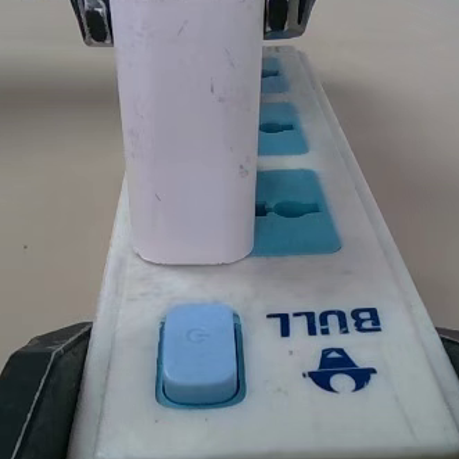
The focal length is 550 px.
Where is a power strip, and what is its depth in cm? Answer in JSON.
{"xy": [265, 376], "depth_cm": 7.6}
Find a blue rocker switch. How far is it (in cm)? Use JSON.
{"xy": [198, 355], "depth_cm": 7.5}
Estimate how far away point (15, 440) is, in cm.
6.1
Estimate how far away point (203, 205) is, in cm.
8.7
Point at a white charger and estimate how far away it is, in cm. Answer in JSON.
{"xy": [193, 117], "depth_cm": 7.9}
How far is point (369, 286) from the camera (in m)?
0.090
